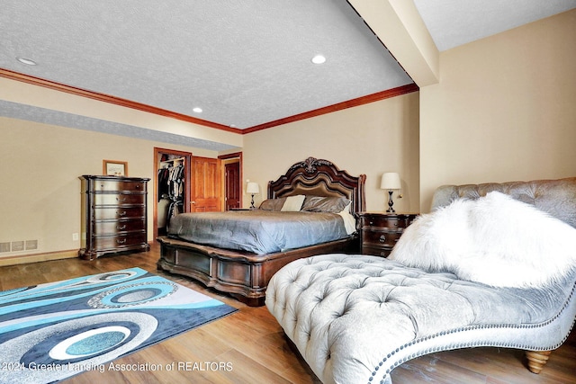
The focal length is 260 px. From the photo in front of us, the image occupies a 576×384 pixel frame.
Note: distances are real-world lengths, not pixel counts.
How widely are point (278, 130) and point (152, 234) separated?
3515mm

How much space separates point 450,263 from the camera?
1.61m

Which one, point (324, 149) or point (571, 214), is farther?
point (324, 149)

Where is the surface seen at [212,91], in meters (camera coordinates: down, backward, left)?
(-1.48, -3.83, 1.10)

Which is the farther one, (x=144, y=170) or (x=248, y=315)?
(x=144, y=170)

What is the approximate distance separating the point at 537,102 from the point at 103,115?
17.7ft

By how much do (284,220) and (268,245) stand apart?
366 mm

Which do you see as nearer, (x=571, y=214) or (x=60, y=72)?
(x=571, y=214)

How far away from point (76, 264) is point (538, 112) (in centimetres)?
593

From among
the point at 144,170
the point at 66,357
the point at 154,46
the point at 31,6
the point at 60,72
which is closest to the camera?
the point at 66,357

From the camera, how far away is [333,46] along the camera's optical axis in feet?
8.83

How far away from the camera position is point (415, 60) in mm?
2453

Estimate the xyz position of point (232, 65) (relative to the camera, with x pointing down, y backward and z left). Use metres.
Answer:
(-1.50, -3.08, 0.66)

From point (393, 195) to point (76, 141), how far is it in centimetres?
542

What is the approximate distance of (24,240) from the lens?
4.08 metres

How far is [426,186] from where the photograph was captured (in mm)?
2971

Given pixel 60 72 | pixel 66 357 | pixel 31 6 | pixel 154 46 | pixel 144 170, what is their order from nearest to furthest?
pixel 66 357, pixel 31 6, pixel 154 46, pixel 60 72, pixel 144 170

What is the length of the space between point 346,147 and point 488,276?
3.15m

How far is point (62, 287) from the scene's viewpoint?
283cm

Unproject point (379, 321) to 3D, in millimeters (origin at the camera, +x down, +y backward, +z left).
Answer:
(523, -1051, -369)

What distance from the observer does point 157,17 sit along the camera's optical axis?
2.26 metres

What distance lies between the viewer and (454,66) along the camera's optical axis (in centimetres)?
281

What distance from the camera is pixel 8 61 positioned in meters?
3.00
